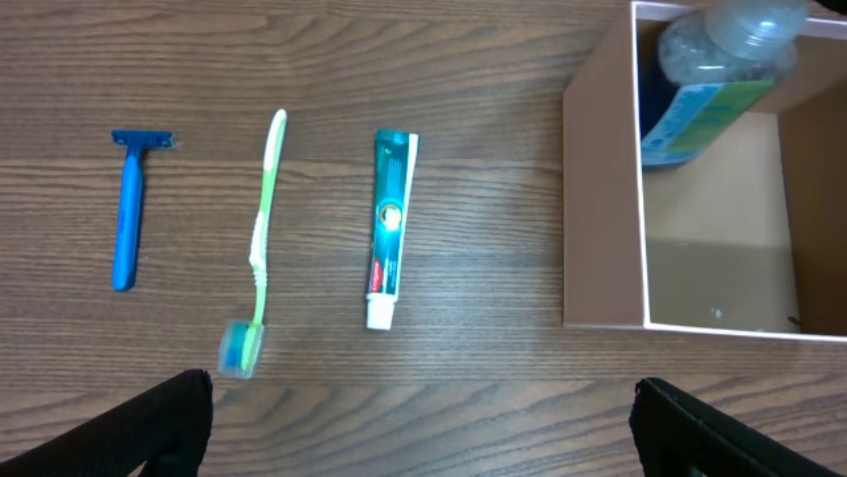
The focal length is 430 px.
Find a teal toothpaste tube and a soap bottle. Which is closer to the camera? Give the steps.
Teal toothpaste tube: at (395, 145), depth ≈ 31.8 cm
Soap bottle: at (728, 53), depth ≈ 22.3 cm
Compare the depths: 22.3 < 31.8
Answer: soap bottle
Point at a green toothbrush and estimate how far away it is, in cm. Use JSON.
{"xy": [245, 331], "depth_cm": 28.0}
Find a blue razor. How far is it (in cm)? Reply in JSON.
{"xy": [139, 141], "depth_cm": 30.0}
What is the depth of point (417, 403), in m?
0.291
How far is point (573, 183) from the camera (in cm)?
30.9
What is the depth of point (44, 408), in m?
0.273
